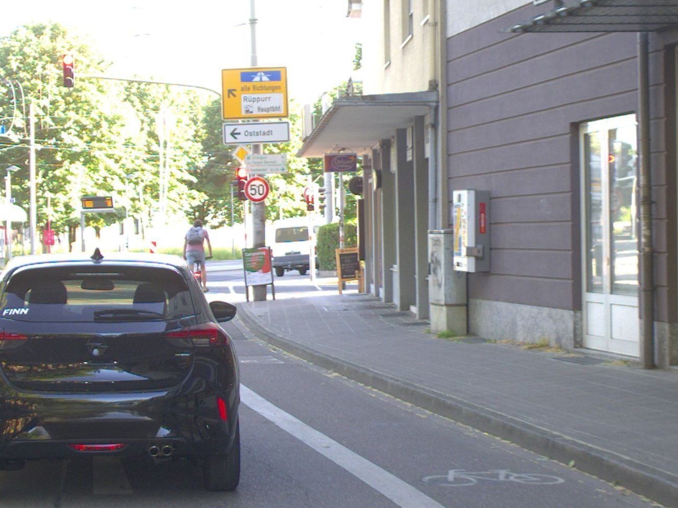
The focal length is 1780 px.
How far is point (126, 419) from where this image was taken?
9812 millimetres

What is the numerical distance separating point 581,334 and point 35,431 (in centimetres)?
1062

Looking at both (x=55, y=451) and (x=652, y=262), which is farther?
(x=652, y=262)

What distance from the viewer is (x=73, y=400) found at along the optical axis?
9759 millimetres

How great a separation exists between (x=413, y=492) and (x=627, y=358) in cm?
770

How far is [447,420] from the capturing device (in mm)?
15341

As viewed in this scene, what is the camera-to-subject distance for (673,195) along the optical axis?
1676 centimetres

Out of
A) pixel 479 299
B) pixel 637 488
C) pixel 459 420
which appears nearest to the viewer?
pixel 637 488

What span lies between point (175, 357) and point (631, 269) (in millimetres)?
9330

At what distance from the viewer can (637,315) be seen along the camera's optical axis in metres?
18.0

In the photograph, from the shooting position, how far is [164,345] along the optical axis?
9.90 m

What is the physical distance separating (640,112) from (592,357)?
2.86m

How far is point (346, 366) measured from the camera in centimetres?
2094

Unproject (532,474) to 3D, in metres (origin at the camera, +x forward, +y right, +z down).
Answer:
(11.79, 1.28, 1.45)

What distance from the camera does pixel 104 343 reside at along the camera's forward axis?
9.81 m

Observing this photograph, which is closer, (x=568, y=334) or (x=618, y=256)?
(x=618, y=256)

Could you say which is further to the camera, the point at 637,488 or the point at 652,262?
the point at 652,262

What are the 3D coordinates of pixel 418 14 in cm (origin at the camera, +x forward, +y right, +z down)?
(3018, 134, -402)

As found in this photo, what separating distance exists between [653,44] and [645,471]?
7.23 metres

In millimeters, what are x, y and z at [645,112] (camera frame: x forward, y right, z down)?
(17484, 3003, -1378)

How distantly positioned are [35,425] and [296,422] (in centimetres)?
548

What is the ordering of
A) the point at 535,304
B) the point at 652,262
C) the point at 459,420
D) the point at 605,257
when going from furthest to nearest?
1. the point at 535,304
2. the point at 605,257
3. the point at 652,262
4. the point at 459,420

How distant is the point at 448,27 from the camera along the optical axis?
2465cm
